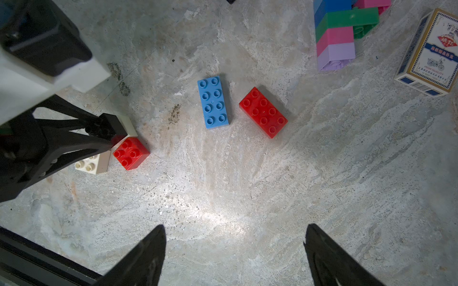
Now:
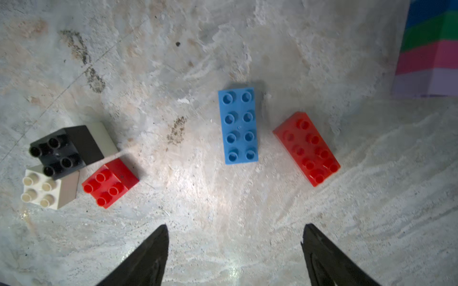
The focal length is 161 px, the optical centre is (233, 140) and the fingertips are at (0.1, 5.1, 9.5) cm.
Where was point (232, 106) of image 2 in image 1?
[206, 88]
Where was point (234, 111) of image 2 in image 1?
[207, 91]
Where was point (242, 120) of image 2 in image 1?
[213, 96]
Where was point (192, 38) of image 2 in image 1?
[181, 56]
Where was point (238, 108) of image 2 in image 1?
[210, 88]
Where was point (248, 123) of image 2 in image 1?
[218, 97]
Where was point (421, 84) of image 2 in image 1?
[326, 56]
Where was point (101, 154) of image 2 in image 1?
[126, 130]
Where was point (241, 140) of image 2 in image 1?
[214, 109]
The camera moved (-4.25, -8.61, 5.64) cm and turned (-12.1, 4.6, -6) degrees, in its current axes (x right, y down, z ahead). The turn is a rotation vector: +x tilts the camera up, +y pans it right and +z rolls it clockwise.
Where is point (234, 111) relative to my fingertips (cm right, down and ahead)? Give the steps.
Match in image 1: (207, 91)
Lens distortion: small
Corrected for the turn = (207, 91) rotated by (12.1, -4.6, 6) degrees = (198, 46)
Disparity in y = 46 − 111 = -65 px
Pixels from centre = 46 − 140 = -94 px
Depth = (focal length × move down − pixels from centre × move ahead) ÷ disparity = (161 × (-8.61) − (-94) × 5.64) ÷ (-65) = (-1386.21 − (-530.16)) ÷ (-65) = -856.05 ÷ (-65) = 13.2 cm
Right of the camera = (x − centre x) × depth ÷ focal length = (234 − 233) × 13.2 ÷ 161 = 0.1 cm
Down from the camera = (y − centre y) × depth ÷ focal length = (111 − 140) × 13.2 ÷ 161 = -2.4 cm
Offset = (right, down, depth) − fingertips = (0.1, -2.4, 13.2) − (0.1, 5.1, 9.5) = (0.0, -7.5, 3.7) cm
Between the fingers? no
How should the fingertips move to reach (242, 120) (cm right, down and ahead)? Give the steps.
Match in image 1: (213, 96)
Lens distortion: small
Corrected for the turn = (213, 96) rotated by (12.1, -4.6, 6) degrees = (204, 53)
Disparity in y = 53 − 120 = -67 px
Pixels from centre = 53 − 140 = -87 px
Depth = (focal length × move down − pixels from centre × move ahead) ÷ disparity = (161 × (-8.61) − (-87) × 5.64) ÷ (-67) = (-1386.21 − (-490.68)) ÷ (-67) = -895.53 ÷ (-67) = 13.4 cm
Right of the camera = (x − centre x) × depth ÷ focal length = (242 − 233) × 13.4 ÷ 161 = 0.7 cm
Down from the camera = (y − centre y) × depth ÷ focal length = (120 − 140) × 13.4 ÷ 161 = -1.7 cm
Offset = (right, down, depth) − fingertips = (0.7, -1.7, 13.4) − (0.1, 5.1, 9.5) = (0.6, -6.8, 3.9) cm
Between the fingers? no
